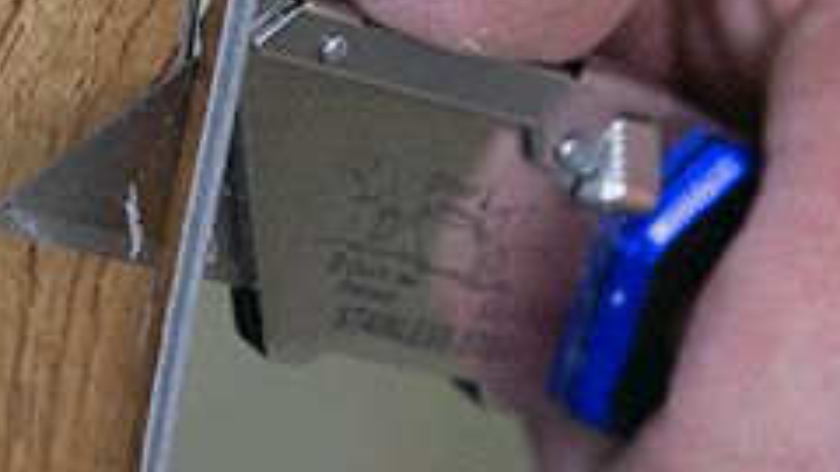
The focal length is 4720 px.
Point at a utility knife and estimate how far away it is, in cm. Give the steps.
Pixel: (428, 208)
Edge pixels: (57, 159), (715, 256)
Apparent size = √((715 - 57)² + (256 - 159)²) = 665 px
True size ≈ 6.2 cm
Depth = focal length × true size / apparent size = 4720 × 6.2 / 665 = 44.0 cm
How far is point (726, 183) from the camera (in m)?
0.482
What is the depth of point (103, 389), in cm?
39.7
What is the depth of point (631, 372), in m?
0.483
